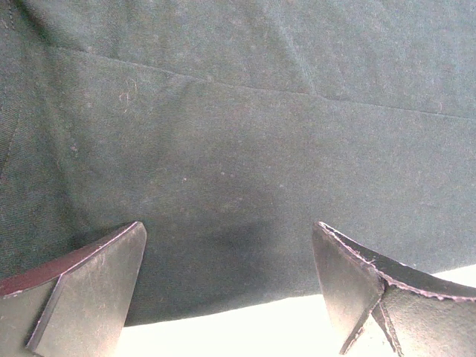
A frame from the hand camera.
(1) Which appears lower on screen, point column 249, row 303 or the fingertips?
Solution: point column 249, row 303
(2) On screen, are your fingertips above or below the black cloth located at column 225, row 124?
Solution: below
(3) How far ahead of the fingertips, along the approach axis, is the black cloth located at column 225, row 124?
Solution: 53 mm
